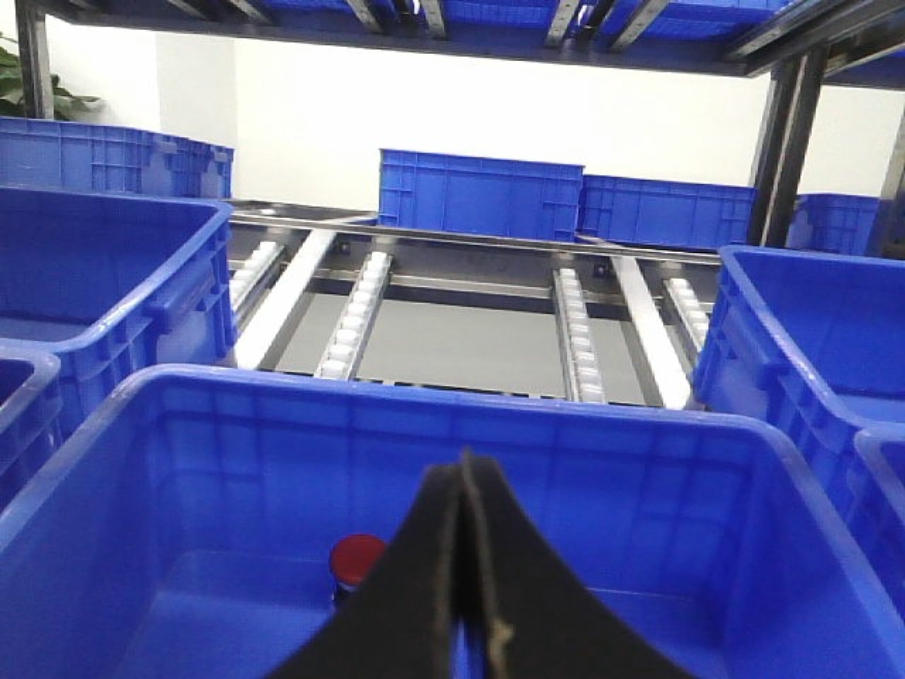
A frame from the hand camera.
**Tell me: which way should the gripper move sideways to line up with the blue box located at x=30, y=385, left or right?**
left

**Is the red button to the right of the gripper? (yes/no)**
no

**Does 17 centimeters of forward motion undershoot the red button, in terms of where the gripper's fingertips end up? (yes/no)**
yes

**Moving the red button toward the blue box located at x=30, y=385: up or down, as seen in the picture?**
up

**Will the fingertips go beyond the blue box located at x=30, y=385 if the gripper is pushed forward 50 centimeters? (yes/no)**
yes

